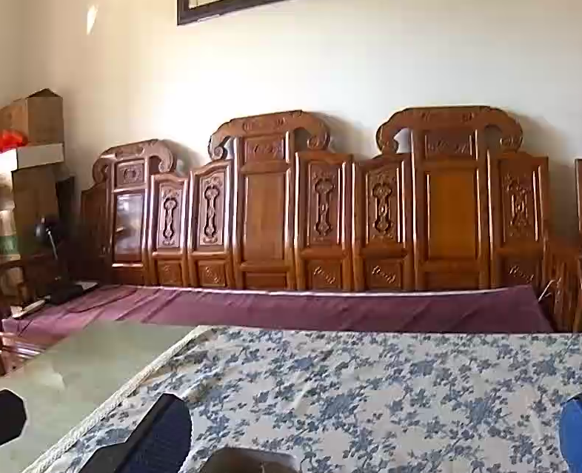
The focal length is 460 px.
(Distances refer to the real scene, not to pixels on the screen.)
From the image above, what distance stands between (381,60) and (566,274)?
102.7cm

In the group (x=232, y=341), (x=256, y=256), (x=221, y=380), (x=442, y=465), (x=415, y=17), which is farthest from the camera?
(x=256, y=256)

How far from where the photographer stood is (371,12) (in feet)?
5.19

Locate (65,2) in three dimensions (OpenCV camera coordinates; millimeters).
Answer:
(-1327, -1315, 2110)

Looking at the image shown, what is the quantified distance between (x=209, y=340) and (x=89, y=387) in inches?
12.08

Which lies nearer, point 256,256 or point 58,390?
point 58,390

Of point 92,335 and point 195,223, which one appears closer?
point 92,335

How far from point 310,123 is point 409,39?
0.49m

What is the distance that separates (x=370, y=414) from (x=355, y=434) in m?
0.06

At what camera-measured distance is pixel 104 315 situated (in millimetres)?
1625

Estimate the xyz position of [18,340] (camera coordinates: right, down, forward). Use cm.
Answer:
(-117.2, 39.9, 164.3)

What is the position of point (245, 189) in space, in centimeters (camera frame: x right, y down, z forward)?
(-18.5, -18.7, 182.4)

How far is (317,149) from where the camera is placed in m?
1.71

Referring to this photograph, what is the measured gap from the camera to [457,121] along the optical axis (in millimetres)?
1500

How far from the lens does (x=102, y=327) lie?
46.91 inches

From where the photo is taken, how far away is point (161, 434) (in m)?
0.10

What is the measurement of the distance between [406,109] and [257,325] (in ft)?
3.00

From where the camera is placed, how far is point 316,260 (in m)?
1.70

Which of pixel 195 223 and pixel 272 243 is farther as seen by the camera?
pixel 195 223

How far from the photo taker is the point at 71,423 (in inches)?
28.04

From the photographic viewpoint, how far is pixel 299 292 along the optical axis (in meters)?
1.67

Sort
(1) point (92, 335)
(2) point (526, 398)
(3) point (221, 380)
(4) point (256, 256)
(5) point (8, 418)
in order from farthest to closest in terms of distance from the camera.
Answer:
(4) point (256, 256) > (1) point (92, 335) > (3) point (221, 380) > (2) point (526, 398) > (5) point (8, 418)

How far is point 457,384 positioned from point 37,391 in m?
0.85
